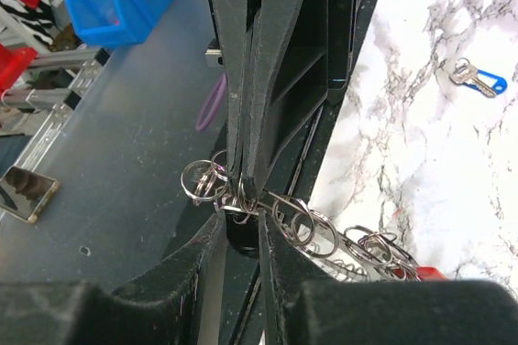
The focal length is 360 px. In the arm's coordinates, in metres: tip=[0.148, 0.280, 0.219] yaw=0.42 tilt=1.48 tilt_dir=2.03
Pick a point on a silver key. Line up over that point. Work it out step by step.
Silver key: pixel (466, 72)
Where the gripper would land: (345, 323)
Offset right in the picture: about 0.166 m
Offset up in the picture: about 0.235 m
Picture right, in the arm's axes = (cos(yaw), sin(yaw)) = (cos(0.42), sin(0.42)) = (0.913, 0.408)
Picture up, in the arm's axes = (-sin(yaw), cos(yaw)) = (-0.408, 0.913)
Move = offset right * picture right + offset up * picture up = 0.166 * (0.913, 0.408) + 0.235 * (-0.408, 0.913) = (0.056, 0.282) m
New position = tip + move = (0.148, 0.280) + (0.056, 0.282) = (0.204, 0.562) m
Length of the move = sqrt(0.056^2 + 0.282^2) = 0.288 m
Lined up already (within 0.02 m)? 0.288 >= 0.02, so no
